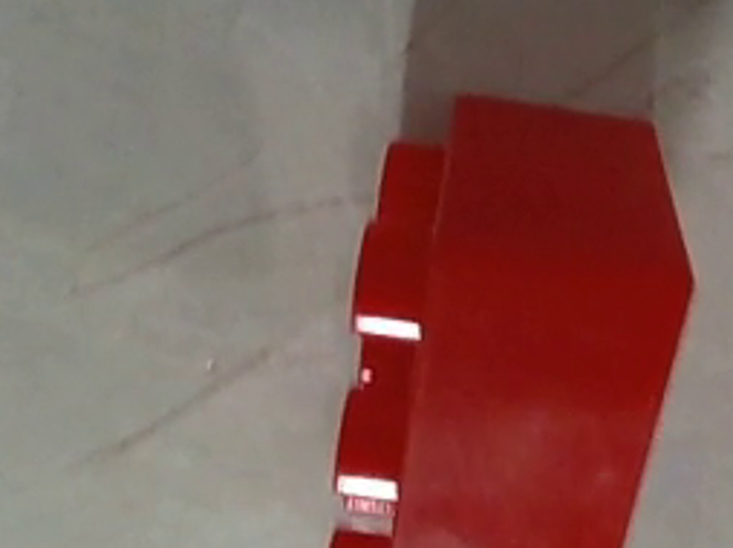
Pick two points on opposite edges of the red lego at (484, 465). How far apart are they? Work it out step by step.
Actual size ≈ 2.5 cm
Endpoints: (338, 444), (635, 488)
Apparent size = √((635 − 338)² + (488 − 444)²) = 300 px
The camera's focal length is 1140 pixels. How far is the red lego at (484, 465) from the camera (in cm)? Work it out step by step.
Depth = focal length × actual size ÷ apparent size = 1140 × 2.5 ÷ 300 = 9.5 cm
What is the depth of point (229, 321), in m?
0.119
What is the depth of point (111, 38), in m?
0.105
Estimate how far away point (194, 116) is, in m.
0.108
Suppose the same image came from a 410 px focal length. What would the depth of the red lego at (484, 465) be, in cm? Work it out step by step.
Depth = focal length × actual size ÷ apparent size = 410 × 2.5 ÷ 300 = 3.4 cm
